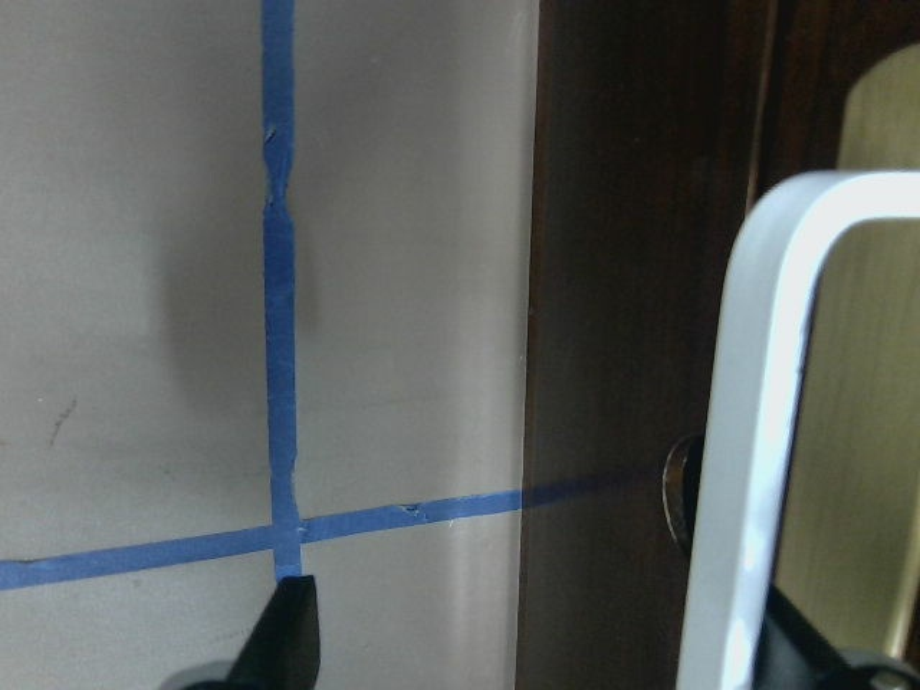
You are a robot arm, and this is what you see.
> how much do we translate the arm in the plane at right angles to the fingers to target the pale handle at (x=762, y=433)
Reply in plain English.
1.6 inches right and 1.8 inches up to line up with the pale handle at (x=762, y=433).
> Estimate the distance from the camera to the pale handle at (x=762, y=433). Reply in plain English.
Roughly 4.6 inches.
